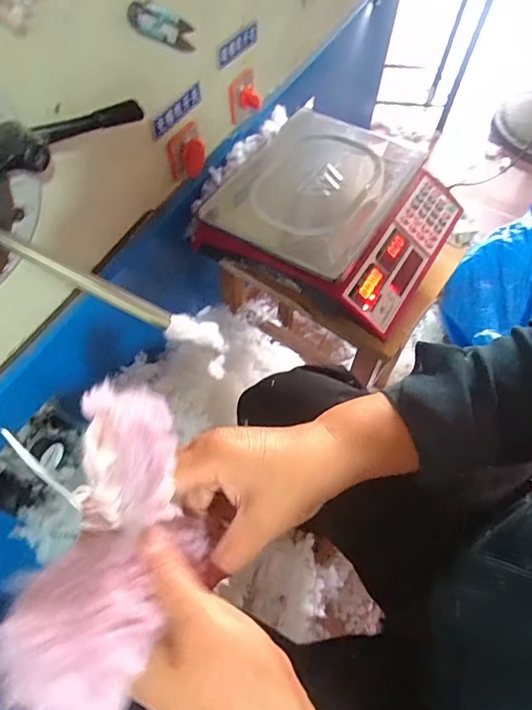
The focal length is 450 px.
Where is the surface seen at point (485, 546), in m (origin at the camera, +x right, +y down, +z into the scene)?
(0.127, 0.111, 0.266)

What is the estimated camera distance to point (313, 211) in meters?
0.625

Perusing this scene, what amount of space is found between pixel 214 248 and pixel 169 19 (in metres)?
0.280

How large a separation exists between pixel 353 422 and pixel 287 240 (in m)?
0.358

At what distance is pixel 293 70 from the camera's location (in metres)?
0.765

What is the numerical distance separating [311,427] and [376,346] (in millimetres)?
362

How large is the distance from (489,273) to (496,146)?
0.709 metres

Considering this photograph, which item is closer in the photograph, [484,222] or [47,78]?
[47,78]

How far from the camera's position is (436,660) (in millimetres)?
258

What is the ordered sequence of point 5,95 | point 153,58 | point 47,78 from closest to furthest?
point 5,95
point 47,78
point 153,58

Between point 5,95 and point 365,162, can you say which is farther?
point 365,162

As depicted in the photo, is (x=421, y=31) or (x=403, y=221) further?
(x=421, y=31)

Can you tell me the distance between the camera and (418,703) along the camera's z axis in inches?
10.04

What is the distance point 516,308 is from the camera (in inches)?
41.28

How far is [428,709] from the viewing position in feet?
0.795

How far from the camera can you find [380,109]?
1497mm

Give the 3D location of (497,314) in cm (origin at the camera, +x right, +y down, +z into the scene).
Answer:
(52.7, -9.2, 104.0)

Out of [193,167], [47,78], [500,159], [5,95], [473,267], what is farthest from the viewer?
[500,159]

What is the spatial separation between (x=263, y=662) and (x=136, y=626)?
0.060 metres

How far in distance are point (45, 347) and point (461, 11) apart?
1.542m

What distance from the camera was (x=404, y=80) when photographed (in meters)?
1.672

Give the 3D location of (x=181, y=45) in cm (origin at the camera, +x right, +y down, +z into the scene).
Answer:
(-9.7, -35.4, 51.6)

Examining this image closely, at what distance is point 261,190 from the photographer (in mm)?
643
